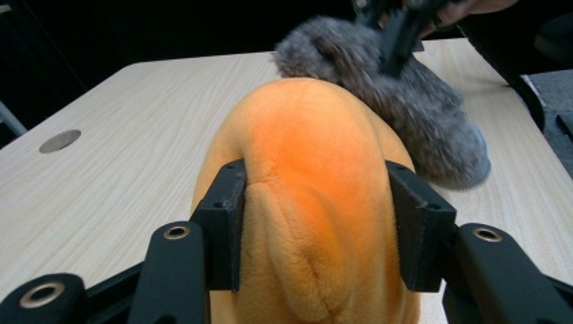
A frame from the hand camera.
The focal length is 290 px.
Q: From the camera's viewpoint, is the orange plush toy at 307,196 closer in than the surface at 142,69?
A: yes
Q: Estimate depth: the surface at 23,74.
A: 66.0 in
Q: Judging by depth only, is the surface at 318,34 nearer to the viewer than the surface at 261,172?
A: no
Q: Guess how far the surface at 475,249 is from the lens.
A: 2.5 in
